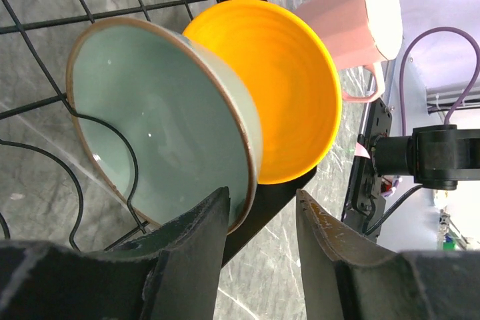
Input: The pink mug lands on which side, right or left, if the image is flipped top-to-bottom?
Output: Right.
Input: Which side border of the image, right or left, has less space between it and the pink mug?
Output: Right.
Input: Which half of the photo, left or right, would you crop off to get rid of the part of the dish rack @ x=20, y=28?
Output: Left.
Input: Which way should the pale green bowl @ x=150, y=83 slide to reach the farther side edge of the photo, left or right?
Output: Right.
